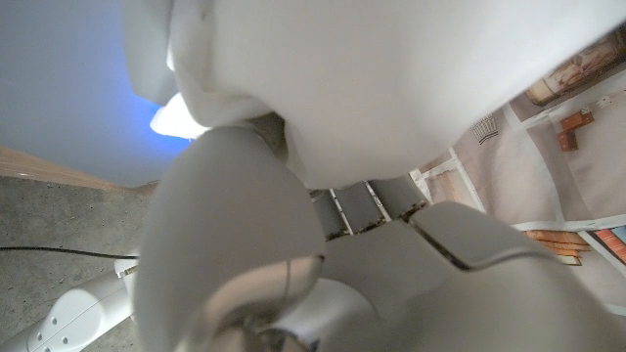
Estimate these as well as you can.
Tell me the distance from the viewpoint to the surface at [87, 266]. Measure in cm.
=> Maybe 56.6 cm.
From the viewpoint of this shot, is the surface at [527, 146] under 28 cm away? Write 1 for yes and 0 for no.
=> 0
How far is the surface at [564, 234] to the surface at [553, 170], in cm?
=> roughly 11.9 cm
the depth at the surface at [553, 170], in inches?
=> Roughly 16.8 in.
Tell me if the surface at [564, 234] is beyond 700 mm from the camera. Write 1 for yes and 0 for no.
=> 0
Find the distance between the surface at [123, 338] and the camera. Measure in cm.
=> 64.2 cm, roughly.
